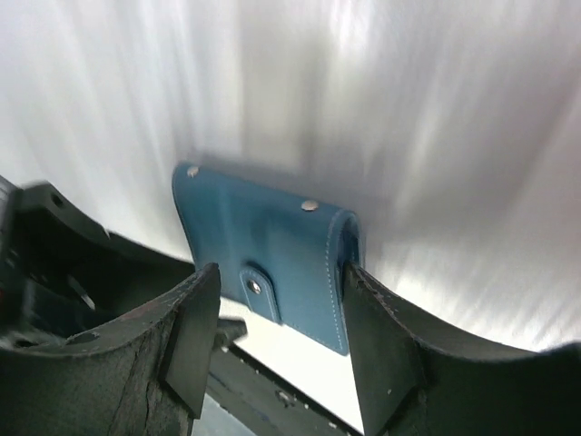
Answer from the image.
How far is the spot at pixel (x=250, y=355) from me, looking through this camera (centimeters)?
The spot at pixel (x=250, y=355) sits about 28.5 centimeters away.
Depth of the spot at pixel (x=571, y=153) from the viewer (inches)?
About 3.7 inches.
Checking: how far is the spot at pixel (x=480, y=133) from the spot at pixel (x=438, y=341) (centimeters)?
The distance is about 6.7 centimeters.
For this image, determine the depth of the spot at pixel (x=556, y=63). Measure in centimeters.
Roughly 8.7 centimeters from the viewpoint.
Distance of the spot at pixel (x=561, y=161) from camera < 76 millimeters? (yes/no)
no
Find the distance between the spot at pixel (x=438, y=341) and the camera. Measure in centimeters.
Estimated at 7.2 centimeters.
